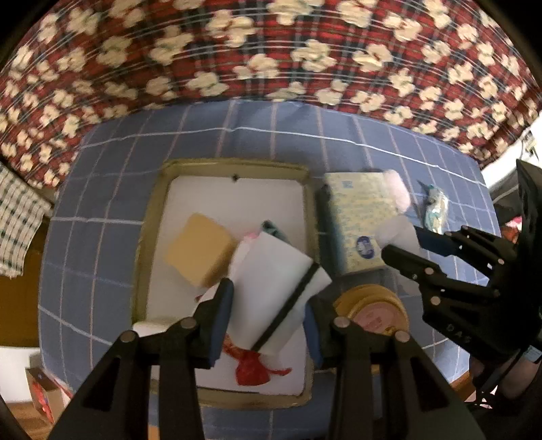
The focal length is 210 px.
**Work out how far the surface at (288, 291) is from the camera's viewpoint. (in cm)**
8.8 cm

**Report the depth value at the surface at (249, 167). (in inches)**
10.3 in

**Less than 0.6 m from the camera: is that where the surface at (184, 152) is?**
yes

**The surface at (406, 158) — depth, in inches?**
13.4 in

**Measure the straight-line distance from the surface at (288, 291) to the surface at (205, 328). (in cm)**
3.9 cm

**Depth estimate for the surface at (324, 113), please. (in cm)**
35.9 cm

